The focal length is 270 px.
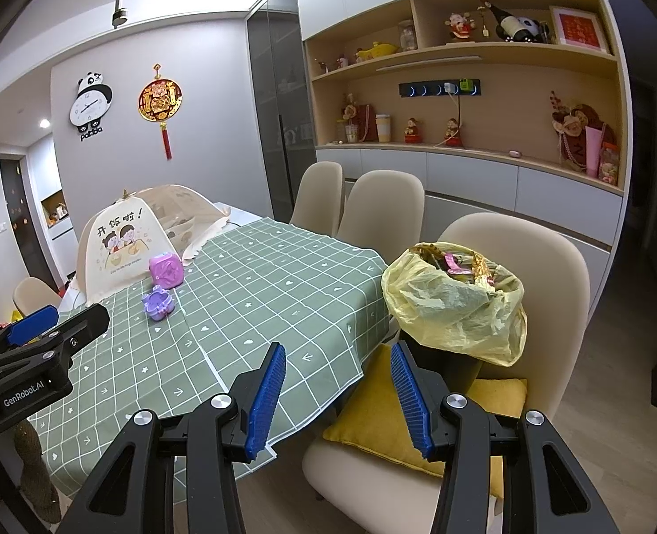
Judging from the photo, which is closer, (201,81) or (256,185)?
(201,81)

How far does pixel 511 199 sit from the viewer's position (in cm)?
83.9

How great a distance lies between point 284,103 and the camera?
1.75 metres

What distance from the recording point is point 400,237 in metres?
0.97

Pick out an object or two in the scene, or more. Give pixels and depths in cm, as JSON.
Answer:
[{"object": "chair", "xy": [555, 266], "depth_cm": 40.4}, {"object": "table", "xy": [266, 293], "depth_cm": 54.9}, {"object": "yellow trash bag", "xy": [459, 300], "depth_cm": 36.3}]

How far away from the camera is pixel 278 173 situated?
7.194 ft

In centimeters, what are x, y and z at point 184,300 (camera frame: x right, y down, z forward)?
(-32.7, 7.3, 55.9)

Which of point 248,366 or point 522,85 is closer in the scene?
point 248,366

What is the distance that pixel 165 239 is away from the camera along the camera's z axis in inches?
28.46

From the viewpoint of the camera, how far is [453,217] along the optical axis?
3.563 ft

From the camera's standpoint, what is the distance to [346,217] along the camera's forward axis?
118.7cm

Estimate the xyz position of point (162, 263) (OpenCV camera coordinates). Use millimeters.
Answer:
(-403, -13, 582)

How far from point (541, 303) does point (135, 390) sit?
2.501 ft

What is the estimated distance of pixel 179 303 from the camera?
0.55m

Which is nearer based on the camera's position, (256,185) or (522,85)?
(522,85)

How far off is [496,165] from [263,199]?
2071 mm

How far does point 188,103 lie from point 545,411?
268.8 cm

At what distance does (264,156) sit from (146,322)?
2116mm
